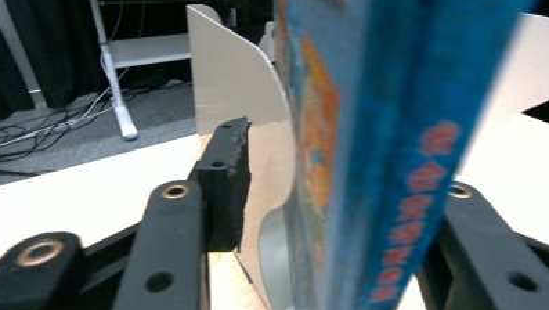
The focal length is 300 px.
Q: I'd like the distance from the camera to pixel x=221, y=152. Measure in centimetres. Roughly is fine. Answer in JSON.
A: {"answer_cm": 9}
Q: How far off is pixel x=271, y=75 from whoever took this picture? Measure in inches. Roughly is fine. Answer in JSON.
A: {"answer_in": 5}
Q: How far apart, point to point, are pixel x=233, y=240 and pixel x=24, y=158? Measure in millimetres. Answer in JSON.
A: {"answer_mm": 1704}
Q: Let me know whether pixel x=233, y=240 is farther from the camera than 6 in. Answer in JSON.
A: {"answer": false}
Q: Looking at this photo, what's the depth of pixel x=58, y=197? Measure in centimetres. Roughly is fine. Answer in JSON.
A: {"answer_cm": 29}
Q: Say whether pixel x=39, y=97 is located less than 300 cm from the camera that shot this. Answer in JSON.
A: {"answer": true}
